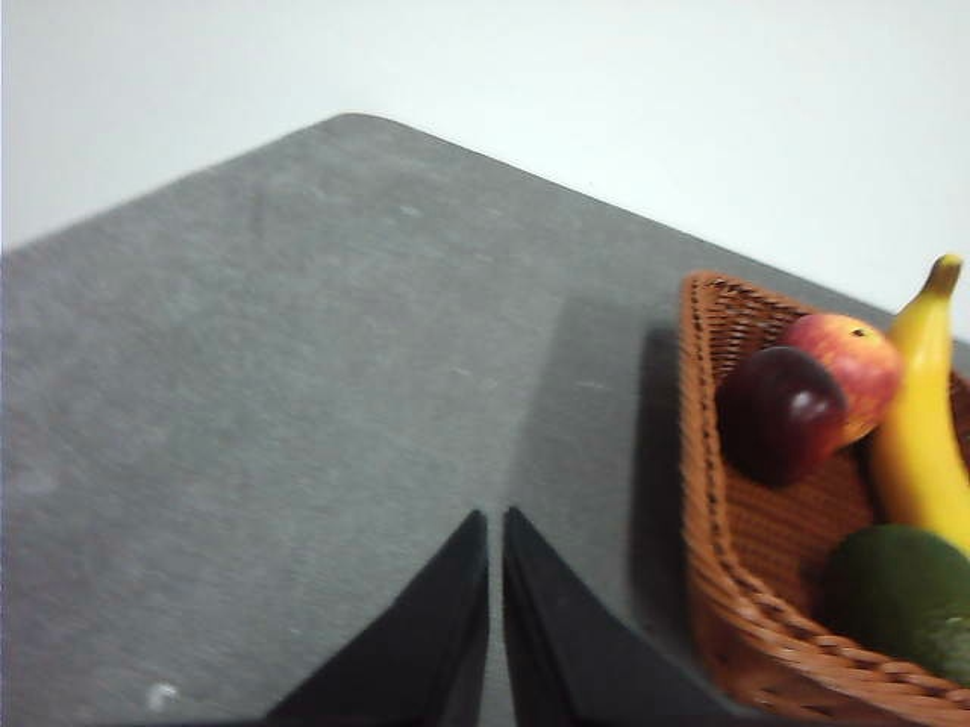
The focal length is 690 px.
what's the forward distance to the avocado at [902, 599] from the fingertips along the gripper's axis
Around 9.6 cm.
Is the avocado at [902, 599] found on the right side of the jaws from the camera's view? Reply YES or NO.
YES.
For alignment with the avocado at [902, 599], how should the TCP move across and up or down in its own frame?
14.3 cm to the right, 9.3 cm down.
